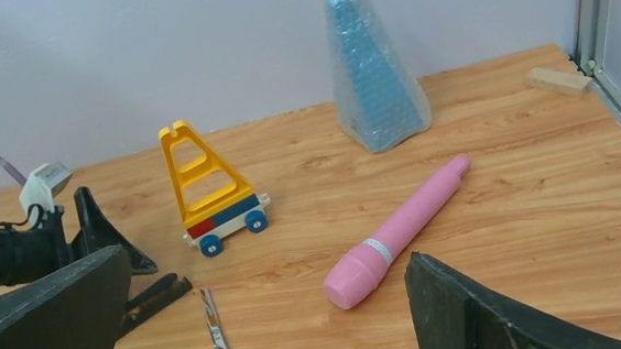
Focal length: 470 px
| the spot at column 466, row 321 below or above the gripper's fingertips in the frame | below |
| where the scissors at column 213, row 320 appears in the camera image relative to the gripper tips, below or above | below |
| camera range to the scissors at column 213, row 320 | 0.52 metres |
